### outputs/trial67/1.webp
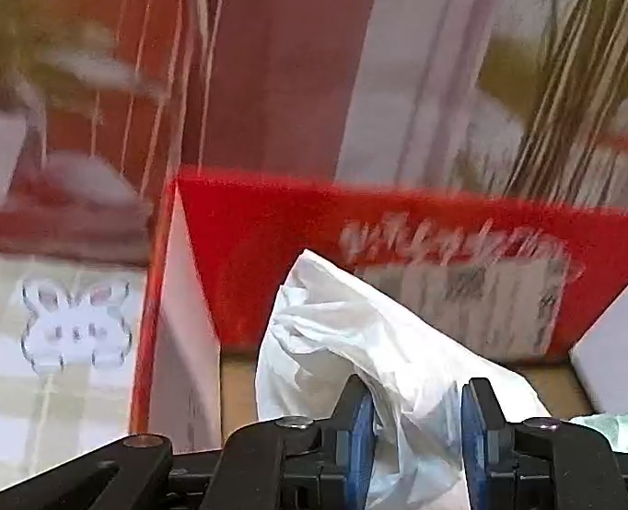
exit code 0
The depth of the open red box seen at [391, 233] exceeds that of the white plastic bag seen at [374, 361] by 0.227 meters.
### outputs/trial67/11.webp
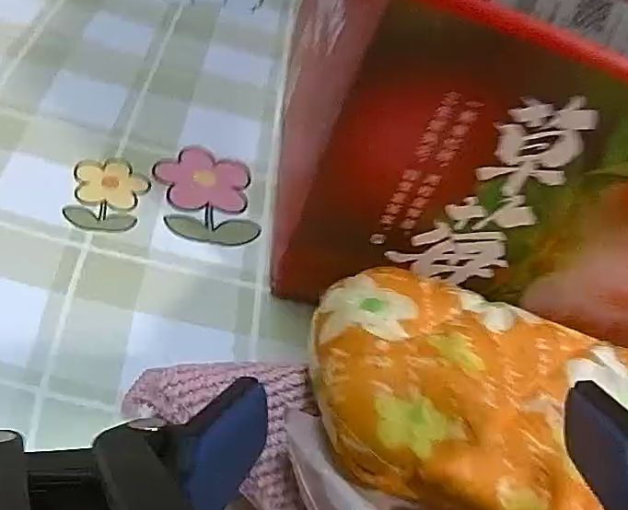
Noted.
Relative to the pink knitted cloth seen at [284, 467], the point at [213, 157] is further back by 0.099 meters.
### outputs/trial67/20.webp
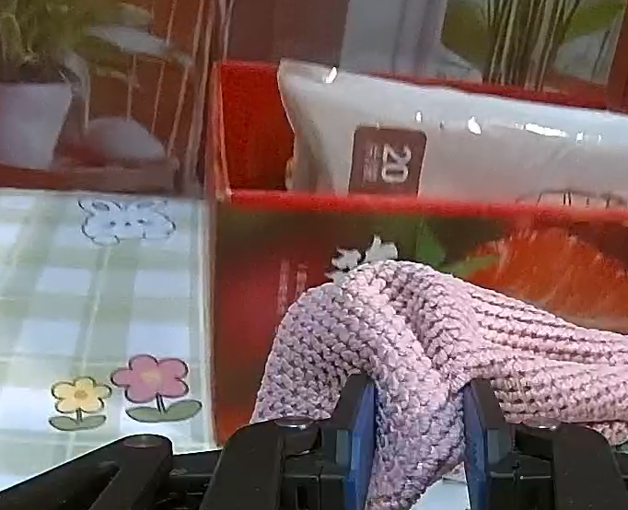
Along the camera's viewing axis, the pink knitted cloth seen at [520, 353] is 0.151 meters out.
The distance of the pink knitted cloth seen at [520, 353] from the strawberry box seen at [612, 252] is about 0.166 meters.
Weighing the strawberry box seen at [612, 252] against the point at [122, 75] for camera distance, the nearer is the strawberry box seen at [612, 252].
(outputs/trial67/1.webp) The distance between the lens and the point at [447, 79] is 0.507 meters.
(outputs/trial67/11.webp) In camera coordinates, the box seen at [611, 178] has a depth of 0.206 meters.
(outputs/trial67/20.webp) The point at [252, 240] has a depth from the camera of 0.264 meters.
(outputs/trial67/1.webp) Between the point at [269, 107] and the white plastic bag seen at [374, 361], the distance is 0.406 meters.
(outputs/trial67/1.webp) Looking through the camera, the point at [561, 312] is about 0.414 meters away.
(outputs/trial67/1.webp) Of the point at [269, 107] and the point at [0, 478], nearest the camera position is the point at [0, 478].
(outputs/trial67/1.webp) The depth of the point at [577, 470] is 0.087 meters.
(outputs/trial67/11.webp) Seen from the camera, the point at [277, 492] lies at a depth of 0.191 meters.
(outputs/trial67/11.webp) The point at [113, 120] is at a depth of 0.291 meters.
